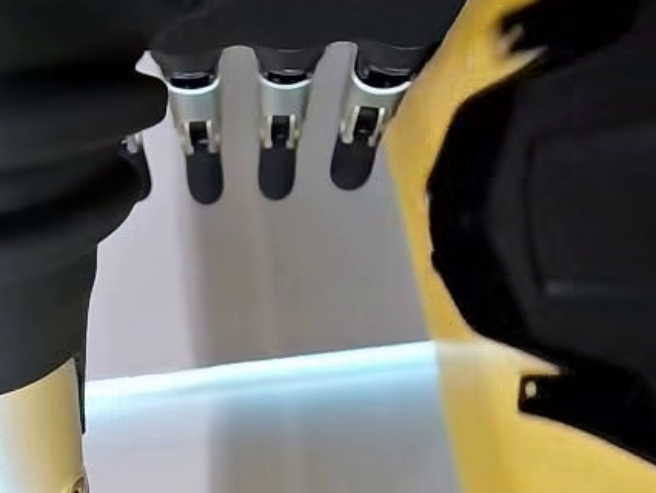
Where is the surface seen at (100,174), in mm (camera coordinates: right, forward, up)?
(-31, 63, 10)

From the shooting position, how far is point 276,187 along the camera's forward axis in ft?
0.633

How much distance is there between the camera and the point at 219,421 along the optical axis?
24.61 inches

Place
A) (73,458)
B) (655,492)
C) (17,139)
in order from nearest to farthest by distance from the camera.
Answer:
1. (17,139)
2. (73,458)
3. (655,492)

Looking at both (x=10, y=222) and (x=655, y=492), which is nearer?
(x=10, y=222)

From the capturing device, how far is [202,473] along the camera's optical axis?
600 millimetres

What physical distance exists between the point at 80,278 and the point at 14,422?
24 millimetres

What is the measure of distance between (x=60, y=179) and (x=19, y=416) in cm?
3.7

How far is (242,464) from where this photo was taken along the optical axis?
60.4 cm

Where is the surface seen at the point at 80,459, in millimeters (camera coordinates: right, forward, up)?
(-43, 79, -38)

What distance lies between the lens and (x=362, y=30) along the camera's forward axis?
9.9cm

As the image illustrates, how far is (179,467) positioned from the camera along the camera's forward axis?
0.602 m

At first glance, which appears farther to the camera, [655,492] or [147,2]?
[655,492]

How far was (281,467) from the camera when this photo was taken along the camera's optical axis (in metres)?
0.604

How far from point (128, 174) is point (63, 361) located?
30mm

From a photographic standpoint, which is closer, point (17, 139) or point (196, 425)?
point (17, 139)

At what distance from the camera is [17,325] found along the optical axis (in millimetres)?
59

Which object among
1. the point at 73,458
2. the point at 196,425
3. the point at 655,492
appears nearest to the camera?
the point at 73,458

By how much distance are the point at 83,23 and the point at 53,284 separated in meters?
0.032

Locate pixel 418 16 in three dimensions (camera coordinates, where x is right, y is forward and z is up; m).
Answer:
(0.016, 0.098, 0.043)

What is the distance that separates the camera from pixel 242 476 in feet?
1.960

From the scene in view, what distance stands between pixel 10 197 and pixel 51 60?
1.6 centimetres
